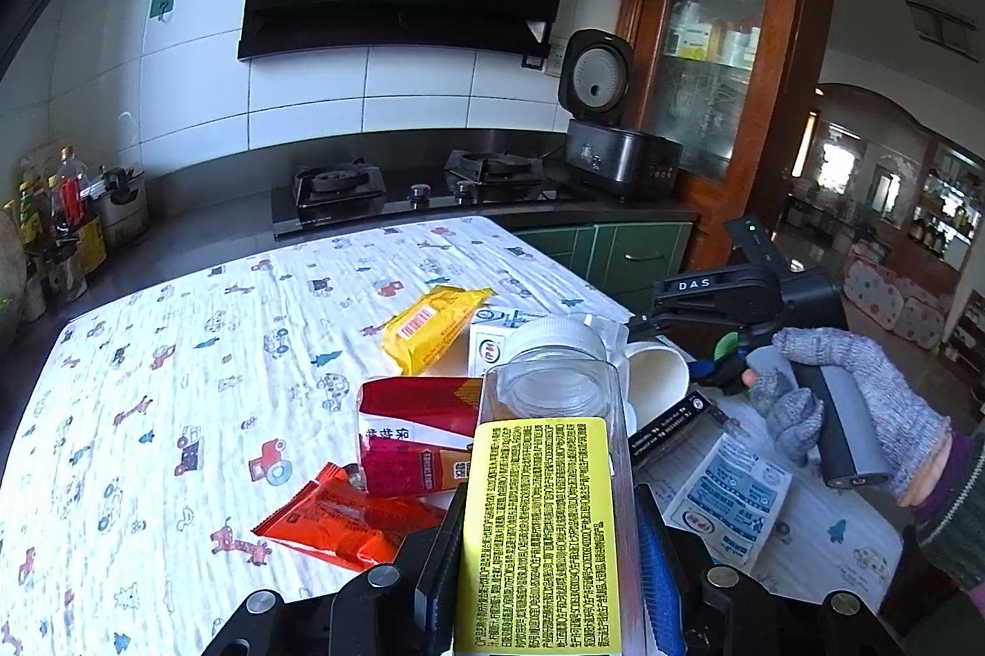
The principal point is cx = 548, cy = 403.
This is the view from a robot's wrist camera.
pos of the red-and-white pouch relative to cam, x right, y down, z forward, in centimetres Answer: (-7.6, 2.4, 22.1)
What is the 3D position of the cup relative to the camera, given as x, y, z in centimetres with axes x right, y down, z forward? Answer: (7.6, -1.3, 31.8)
